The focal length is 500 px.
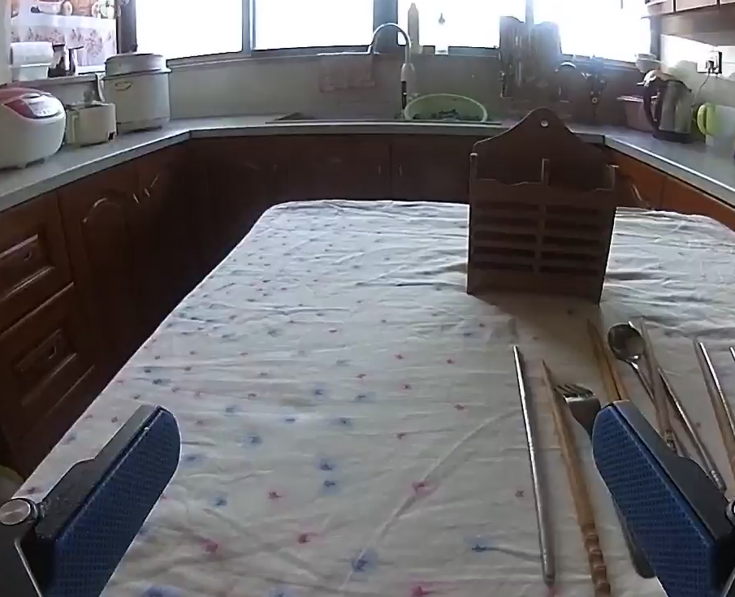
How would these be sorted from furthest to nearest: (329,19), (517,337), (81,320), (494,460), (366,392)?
(329,19) > (81,320) > (517,337) > (366,392) > (494,460)

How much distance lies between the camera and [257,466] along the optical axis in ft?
0.916

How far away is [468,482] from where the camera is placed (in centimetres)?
26.6

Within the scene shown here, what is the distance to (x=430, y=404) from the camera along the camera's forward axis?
1.092 ft

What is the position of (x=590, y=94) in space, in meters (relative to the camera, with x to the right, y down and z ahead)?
(0.881, -0.796, 1.726)

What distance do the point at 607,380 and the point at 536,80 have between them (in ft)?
5.685

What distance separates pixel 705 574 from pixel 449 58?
2.132 meters

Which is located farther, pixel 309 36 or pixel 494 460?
pixel 309 36

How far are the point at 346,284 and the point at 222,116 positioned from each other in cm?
183.0

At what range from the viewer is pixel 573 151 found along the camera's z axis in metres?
0.473

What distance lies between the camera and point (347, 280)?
1.737 ft

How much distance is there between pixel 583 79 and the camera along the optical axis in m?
1.706

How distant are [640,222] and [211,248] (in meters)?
1.456

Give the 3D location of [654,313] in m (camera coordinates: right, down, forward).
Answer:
(0.283, 0.020, 0.439)

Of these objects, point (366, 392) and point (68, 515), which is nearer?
point (68, 515)

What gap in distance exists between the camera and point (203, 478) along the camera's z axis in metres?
0.269

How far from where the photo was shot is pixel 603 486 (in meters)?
0.252

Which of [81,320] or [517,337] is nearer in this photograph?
[517,337]

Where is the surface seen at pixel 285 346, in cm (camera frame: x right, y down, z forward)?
(-6.7, 3.9, 40.6)

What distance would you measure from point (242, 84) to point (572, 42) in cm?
153.0

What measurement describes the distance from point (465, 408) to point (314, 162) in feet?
4.576

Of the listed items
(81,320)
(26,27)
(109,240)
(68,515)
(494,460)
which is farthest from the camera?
(26,27)

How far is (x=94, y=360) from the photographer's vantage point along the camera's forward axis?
1.167m
